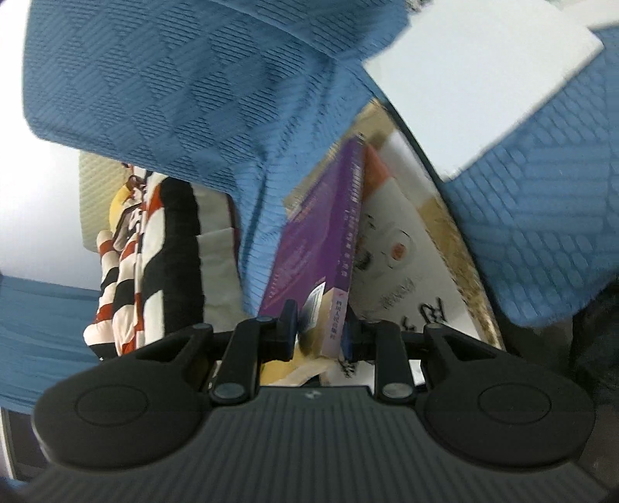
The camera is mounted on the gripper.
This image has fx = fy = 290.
* **the spot at (481, 459) camera depth:** 3.5 cm.
* **closer to camera (the spot at (270, 89) vs the spot at (508, 146)):** The spot at (508, 146).
* **camera depth of the spot at (183, 257):** 46.1 cm.
* **the spot at (284, 177) depth (from camera):** 41.8 cm.
